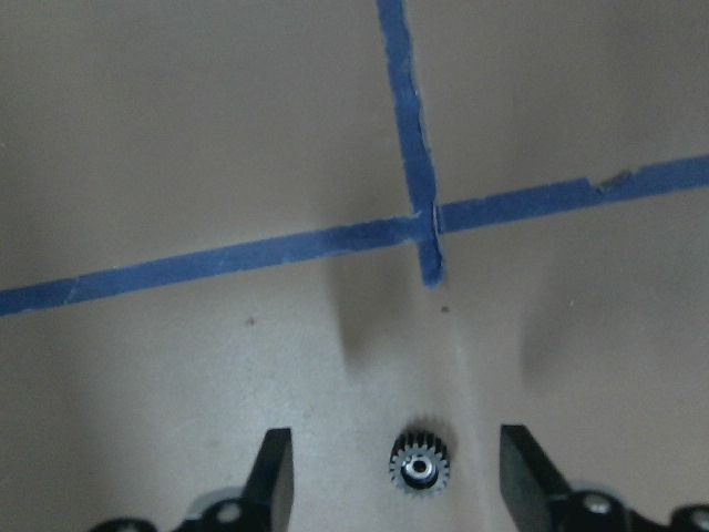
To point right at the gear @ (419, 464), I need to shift 1 cm to the right and 2 cm down.
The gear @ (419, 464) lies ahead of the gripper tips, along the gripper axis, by 3 cm.
